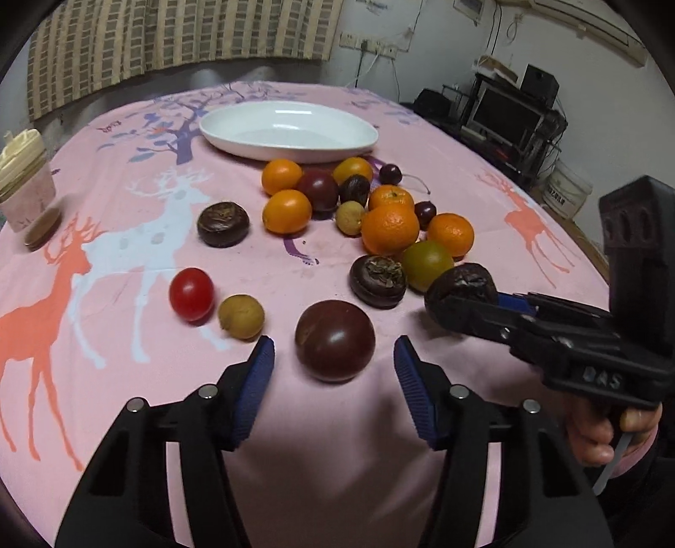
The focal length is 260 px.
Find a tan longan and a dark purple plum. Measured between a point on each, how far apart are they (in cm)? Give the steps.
Tan longan: pixel (241, 316), depth ≈ 12.8 cm
Dark purple plum: pixel (335, 341), depth ≈ 11.5 cm
Offset across the image ≈ 5.0 cm
Depth offset = 12.8 − 11.5 = 1.3 cm
Straight-line distance = √(offset across the image² + depth offset²) = √(5.0² + 1.3²) = 5.2 cm
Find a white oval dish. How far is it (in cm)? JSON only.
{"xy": [291, 130], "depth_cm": 35.6}
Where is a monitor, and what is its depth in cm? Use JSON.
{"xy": [506, 114], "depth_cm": 103.2}
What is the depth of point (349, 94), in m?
0.65
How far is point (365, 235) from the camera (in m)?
0.19
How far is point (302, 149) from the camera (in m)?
0.24
